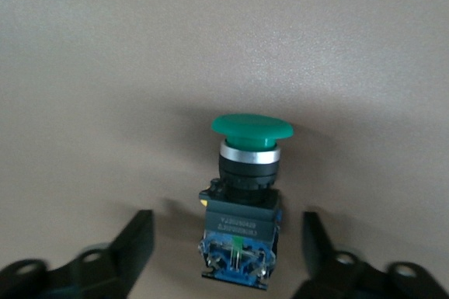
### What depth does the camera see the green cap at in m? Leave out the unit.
0.133

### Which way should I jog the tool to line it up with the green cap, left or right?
right

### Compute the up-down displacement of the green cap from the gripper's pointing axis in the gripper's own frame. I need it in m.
0.055 up

